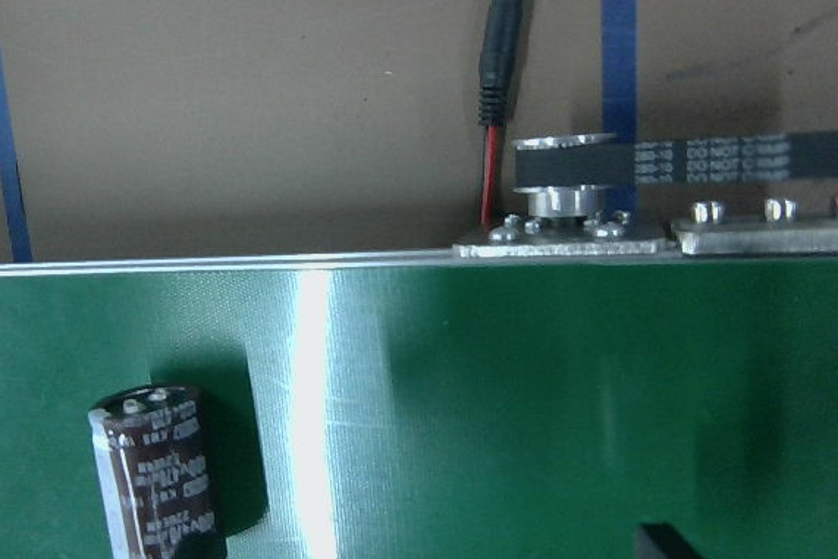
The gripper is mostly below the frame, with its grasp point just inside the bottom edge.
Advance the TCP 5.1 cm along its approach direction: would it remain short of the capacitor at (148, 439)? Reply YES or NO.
NO
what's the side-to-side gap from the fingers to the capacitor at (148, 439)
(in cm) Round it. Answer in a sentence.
Measured sideways from the fingers, the position of the capacitor at (148, 439) is 7 cm to the left.
